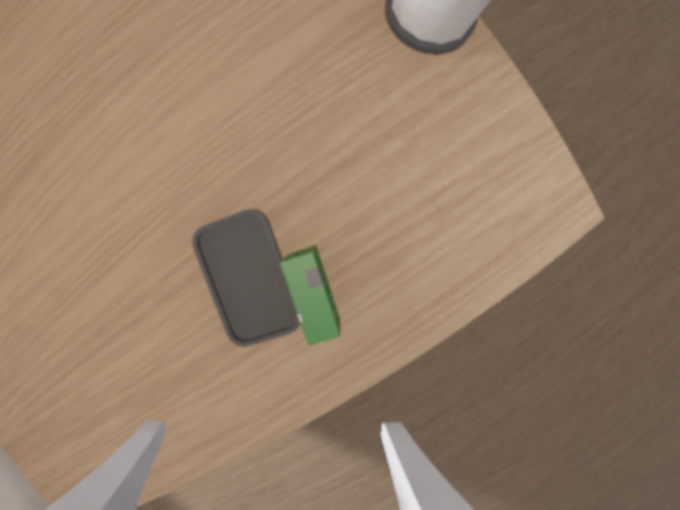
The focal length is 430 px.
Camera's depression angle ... 82°
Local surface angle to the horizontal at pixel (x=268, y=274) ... 0°
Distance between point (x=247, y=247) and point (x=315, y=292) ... 0.090 metres
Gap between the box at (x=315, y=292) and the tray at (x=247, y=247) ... 0.004 metres
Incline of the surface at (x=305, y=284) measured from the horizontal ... 0°
